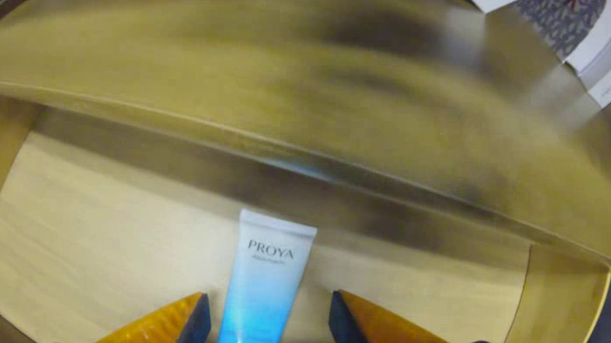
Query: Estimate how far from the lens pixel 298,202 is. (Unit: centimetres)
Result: Approximately 17.5 cm.
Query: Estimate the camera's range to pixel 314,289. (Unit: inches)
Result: Approximately 6.1 in.
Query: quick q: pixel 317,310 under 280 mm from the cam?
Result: Yes.
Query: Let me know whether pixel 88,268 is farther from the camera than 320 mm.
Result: No.
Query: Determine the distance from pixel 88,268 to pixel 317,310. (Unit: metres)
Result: Approximately 0.154 m.
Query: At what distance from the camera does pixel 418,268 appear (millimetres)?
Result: Approximately 171 mm.
